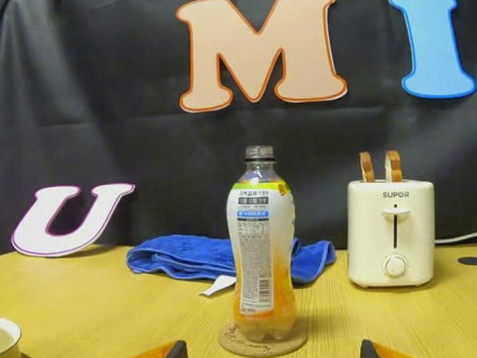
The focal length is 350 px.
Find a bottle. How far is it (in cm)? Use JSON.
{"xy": [260, 197], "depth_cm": 30.2}
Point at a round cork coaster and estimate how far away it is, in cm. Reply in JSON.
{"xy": [235, 343], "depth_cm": 32.8}
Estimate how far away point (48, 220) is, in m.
0.743
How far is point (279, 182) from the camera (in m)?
0.316
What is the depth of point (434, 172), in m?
0.671
